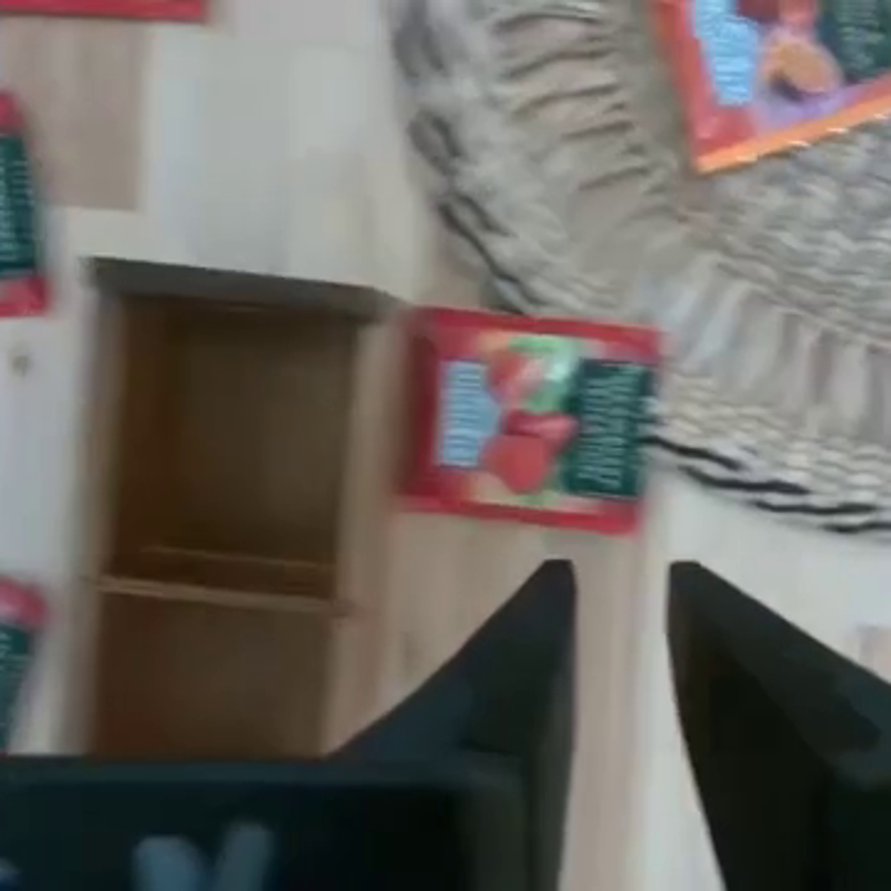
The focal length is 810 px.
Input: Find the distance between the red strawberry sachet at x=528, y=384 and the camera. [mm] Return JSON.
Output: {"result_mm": 246}
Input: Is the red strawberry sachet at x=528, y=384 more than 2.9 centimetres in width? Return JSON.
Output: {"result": true}
